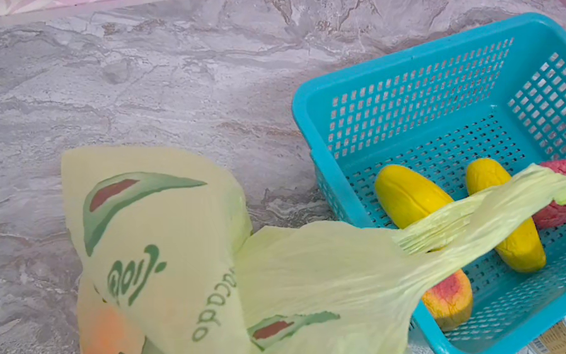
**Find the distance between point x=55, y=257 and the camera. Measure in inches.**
about 15.2 in

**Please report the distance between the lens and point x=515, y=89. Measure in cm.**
about 52.5 cm

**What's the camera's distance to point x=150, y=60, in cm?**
about 51.8 cm

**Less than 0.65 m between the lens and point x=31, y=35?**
yes

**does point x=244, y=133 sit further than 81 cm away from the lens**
no

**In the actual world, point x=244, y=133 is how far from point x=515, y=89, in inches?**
about 13.5 in

